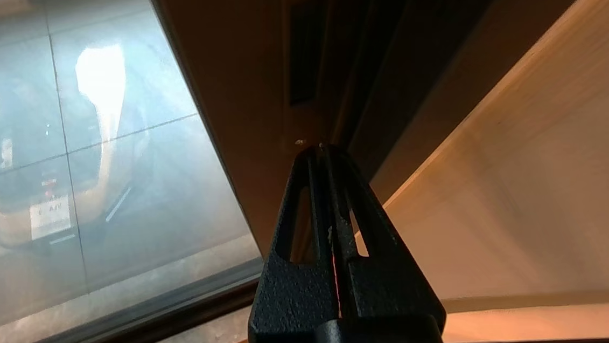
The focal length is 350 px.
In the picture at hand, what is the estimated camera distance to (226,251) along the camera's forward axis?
4.233ft

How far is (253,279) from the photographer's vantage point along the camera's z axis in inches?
48.40

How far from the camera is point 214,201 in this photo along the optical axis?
1357mm

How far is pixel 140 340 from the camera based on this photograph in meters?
1.098

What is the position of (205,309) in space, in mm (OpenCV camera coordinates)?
(-336, 466, 1173)

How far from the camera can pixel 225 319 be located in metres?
1.212

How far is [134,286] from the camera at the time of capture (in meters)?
1.194

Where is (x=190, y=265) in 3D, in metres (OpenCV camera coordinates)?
(-0.406, 0.336, 1.237)

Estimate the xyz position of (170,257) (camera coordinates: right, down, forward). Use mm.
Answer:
(-482, 311, 1247)

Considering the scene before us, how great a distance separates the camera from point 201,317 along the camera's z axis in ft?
3.854

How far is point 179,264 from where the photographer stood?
1.236 m

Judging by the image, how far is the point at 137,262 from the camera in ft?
4.029
